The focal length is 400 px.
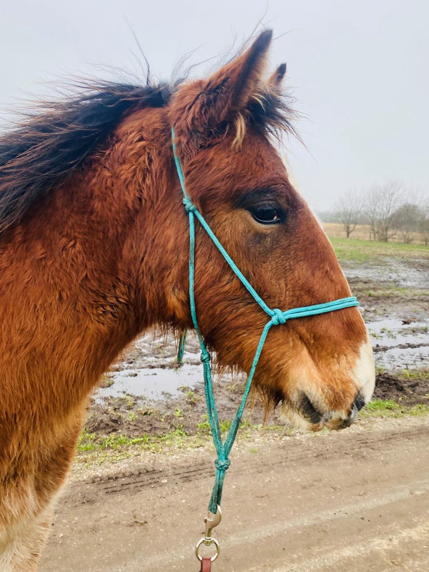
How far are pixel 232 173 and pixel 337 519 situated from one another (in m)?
3.19

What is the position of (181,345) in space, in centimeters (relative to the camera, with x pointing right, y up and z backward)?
(-19, -34, -229)

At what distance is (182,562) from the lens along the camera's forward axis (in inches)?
116

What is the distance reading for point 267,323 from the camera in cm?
169

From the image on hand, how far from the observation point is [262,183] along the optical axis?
169 cm

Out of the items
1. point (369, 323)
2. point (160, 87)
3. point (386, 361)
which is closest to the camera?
point (160, 87)

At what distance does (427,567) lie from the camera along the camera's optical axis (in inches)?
119

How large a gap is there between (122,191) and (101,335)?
2.00ft

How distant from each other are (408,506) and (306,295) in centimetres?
308

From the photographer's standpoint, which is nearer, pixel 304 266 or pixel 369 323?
pixel 304 266

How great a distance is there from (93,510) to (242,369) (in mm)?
2432

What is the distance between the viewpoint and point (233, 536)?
3.20m

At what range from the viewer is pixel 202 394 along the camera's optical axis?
5.50m

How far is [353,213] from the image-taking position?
39.5 meters

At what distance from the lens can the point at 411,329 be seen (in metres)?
9.11

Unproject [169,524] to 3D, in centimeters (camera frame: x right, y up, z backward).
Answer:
(-36, -194, -324)

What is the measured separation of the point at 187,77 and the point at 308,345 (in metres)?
1.51

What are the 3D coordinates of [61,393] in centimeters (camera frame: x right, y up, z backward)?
(-63, -44, -164)

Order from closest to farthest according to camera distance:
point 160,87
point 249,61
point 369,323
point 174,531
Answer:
point 249,61, point 160,87, point 174,531, point 369,323

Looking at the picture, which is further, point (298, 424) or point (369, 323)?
point (369, 323)

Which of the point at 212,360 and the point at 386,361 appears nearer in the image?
the point at 212,360

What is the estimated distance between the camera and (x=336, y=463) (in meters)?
4.18

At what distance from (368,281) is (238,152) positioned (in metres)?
13.9
